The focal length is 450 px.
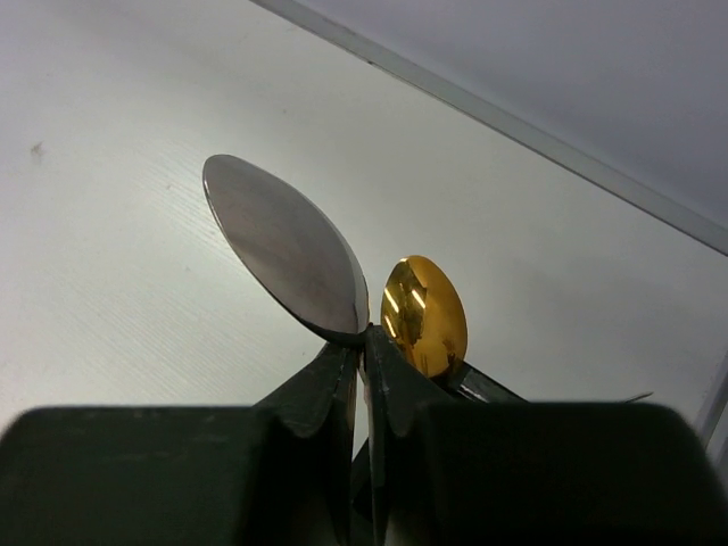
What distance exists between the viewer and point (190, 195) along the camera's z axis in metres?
0.412

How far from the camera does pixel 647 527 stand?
0.028 m

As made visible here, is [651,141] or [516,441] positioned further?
[651,141]

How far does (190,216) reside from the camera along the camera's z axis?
1.333ft

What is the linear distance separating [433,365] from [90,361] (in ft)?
0.993

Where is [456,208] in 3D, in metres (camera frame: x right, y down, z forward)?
(0.086, -0.056, 0.401)

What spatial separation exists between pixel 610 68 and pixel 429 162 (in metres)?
0.158

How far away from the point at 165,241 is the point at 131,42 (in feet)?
0.762

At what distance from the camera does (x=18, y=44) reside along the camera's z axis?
1.534ft

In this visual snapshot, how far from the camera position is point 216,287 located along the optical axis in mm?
386

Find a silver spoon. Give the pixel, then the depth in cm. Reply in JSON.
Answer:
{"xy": [287, 243], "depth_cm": 10.8}

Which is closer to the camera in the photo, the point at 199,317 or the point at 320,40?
the point at 199,317

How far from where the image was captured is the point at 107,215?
40.9 cm

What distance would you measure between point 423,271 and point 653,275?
274 millimetres

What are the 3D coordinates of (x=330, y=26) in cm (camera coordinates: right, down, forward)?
(-3.1, -25.7, 46.8)

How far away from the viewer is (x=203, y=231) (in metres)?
0.401

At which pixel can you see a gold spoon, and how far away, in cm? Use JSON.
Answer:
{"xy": [423, 313], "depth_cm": 21.4}

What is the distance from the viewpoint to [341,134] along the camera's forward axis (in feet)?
1.398

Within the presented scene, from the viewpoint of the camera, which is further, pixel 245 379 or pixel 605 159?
pixel 605 159
